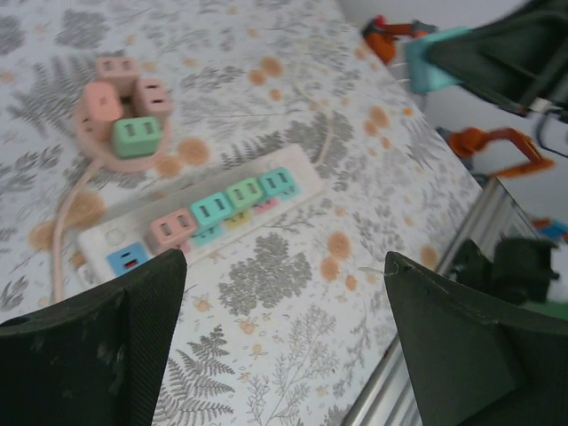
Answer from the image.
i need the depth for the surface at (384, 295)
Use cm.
Roughly 50.9 centimetres.

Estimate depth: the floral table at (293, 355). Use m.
The depth is 0.415 metres.

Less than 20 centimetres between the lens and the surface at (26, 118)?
Nope

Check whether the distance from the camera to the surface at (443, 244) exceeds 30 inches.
Nope

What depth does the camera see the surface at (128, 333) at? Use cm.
Around 9.7 centimetres.

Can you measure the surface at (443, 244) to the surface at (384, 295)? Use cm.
17.6 centimetres

